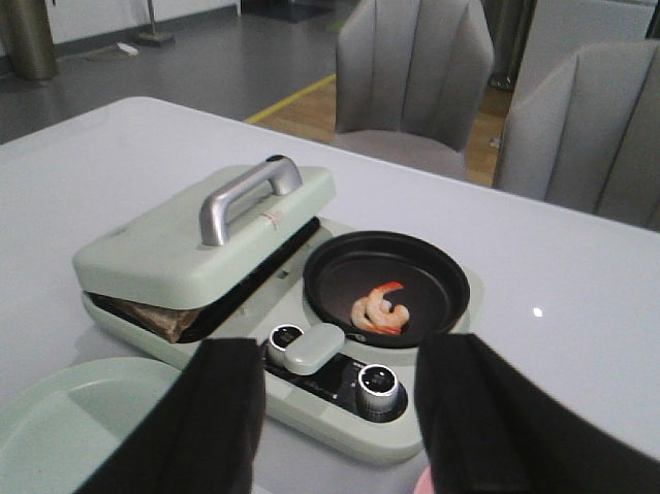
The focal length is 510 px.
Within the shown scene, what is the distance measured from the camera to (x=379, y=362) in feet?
1.448

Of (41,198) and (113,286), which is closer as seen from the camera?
(113,286)

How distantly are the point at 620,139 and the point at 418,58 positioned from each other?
72.5cm

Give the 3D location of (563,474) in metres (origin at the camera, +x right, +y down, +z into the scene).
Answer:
(0.030, 0.029, 0.066)

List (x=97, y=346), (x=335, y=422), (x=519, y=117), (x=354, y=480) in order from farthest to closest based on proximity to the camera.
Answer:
(x=519, y=117), (x=97, y=346), (x=354, y=480), (x=335, y=422)

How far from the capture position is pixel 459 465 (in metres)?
0.078

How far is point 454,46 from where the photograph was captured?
5.139 ft

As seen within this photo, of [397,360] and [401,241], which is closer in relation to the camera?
[397,360]

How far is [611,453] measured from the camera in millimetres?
68

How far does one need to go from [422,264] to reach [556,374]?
0.171m

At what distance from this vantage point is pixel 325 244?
1.783ft

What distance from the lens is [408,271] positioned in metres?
0.552

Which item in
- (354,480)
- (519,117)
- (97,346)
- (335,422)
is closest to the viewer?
(335,422)

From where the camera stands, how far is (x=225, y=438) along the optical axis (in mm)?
78

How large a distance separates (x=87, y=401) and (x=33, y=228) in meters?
0.329

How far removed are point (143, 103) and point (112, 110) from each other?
2.65 inches

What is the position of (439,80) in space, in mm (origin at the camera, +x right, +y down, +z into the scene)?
(353, -536, 1635)

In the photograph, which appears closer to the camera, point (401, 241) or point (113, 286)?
point (113, 286)

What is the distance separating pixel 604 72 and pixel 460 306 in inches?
35.38

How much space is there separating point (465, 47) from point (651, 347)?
3.965 feet

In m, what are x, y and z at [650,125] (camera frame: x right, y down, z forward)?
(0.684, -0.261, 1.093)

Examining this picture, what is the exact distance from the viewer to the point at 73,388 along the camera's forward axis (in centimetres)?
46.2

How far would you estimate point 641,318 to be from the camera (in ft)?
1.973
